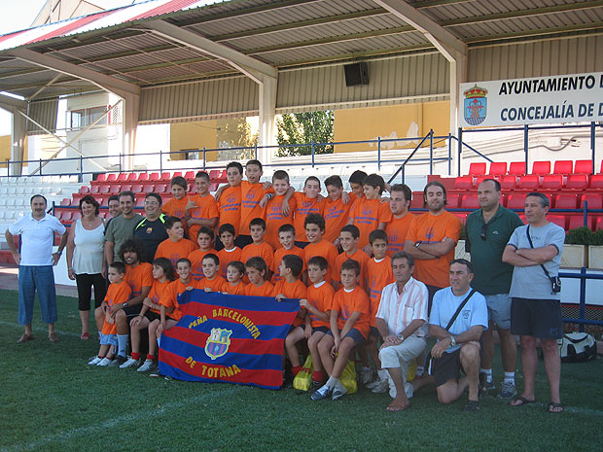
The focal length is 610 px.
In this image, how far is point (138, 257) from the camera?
21.4 feet

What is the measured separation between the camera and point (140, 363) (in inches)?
240

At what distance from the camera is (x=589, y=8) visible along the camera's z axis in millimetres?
12836

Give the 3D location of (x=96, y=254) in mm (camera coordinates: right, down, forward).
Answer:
(-2367, 326, 7082)

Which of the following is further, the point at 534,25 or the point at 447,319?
the point at 534,25

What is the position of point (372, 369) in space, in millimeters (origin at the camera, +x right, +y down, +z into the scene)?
(632, 1290, 5492)

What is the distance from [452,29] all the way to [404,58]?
7.02ft

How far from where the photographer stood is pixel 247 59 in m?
17.5

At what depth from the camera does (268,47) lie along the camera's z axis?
55.6 feet

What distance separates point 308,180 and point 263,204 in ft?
1.88

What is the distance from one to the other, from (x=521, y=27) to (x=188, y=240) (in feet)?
36.2

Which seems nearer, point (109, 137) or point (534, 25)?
point (534, 25)

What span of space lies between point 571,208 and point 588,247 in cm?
138

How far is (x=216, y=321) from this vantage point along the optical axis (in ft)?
18.8

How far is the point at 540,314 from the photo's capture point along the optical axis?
469 centimetres

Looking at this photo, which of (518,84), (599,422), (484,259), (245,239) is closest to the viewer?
(599,422)

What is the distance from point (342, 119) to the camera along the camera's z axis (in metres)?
29.7

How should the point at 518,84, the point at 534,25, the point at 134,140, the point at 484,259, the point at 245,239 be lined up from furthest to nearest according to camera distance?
the point at 134,140 > the point at 534,25 > the point at 518,84 > the point at 245,239 > the point at 484,259

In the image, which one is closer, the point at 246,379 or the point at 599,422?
the point at 599,422

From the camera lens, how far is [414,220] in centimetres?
565

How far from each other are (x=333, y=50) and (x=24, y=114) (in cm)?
1464

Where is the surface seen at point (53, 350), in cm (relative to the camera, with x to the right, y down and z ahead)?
(-270, 136, 667)

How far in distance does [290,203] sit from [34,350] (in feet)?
10.5
